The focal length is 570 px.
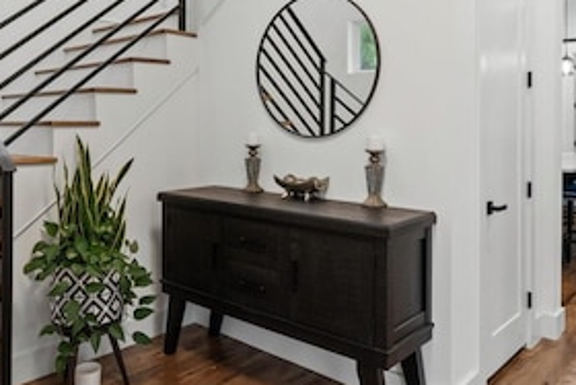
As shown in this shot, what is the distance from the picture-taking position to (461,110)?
2.56m

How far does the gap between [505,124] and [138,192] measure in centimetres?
198

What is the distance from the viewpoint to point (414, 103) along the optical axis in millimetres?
2634

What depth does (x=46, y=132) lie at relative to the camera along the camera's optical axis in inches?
111

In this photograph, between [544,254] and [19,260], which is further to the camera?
[544,254]

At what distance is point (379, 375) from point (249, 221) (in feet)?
2.78

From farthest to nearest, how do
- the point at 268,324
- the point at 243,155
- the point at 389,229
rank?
the point at 243,155
the point at 268,324
the point at 389,229

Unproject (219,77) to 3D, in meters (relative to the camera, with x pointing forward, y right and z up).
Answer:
(3.37, -0.42, 0.70)

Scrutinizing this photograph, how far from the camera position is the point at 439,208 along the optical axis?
2.61 meters

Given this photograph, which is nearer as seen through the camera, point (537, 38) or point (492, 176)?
point (492, 176)

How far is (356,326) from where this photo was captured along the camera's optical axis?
2427 millimetres

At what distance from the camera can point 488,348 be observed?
9.90 feet

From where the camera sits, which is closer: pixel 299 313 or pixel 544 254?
pixel 299 313

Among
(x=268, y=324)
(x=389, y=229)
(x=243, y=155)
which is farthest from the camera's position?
(x=243, y=155)

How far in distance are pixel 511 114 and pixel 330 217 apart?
131 cm

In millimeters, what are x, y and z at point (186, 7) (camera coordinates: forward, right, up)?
(3557, -669, 1212)

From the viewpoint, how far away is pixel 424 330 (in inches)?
103

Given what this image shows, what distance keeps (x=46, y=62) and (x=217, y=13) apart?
1386 mm

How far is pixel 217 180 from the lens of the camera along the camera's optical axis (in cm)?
344

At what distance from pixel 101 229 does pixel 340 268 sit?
1082 millimetres

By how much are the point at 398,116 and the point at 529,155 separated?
3.85 feet

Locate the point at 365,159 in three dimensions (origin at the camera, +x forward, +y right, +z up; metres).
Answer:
(2.83, 0.36, 0.17)

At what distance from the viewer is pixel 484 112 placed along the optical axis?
2781 millimetres
